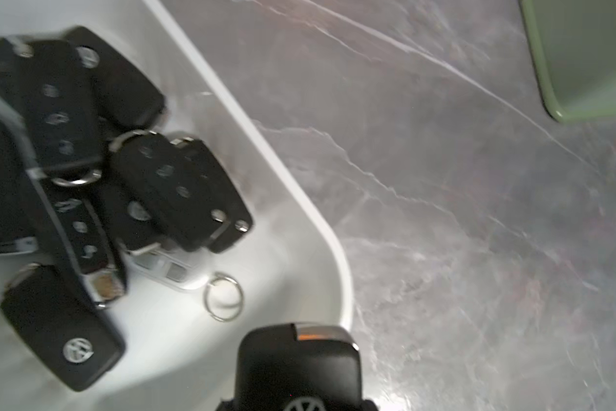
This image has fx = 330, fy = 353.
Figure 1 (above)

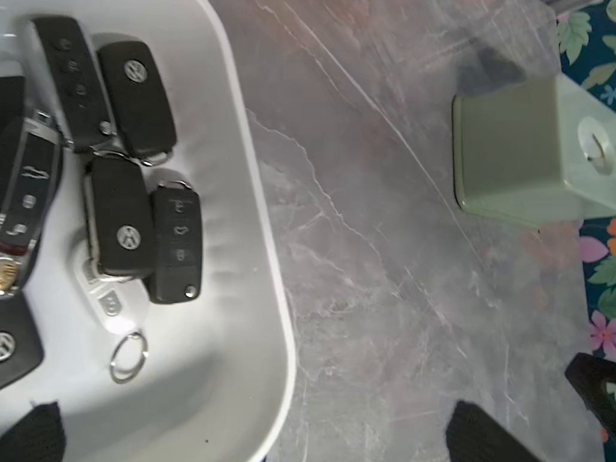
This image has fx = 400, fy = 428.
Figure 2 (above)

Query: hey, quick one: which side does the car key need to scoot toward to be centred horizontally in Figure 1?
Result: right
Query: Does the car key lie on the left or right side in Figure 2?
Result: left
